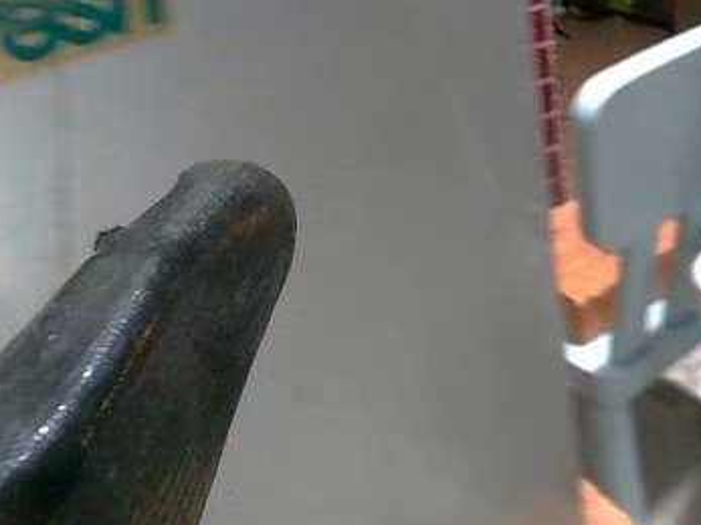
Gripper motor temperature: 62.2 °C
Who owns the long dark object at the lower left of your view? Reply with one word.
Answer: Unknown
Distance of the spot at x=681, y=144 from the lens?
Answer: ~72.1 cm.
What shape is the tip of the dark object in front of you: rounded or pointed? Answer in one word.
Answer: Rounded
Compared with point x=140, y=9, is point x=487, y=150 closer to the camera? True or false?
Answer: False.
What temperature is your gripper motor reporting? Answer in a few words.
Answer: It reports 62.2 °C.
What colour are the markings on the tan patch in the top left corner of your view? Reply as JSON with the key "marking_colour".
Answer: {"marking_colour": "green"}
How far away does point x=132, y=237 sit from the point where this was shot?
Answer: ~8.3 cm.
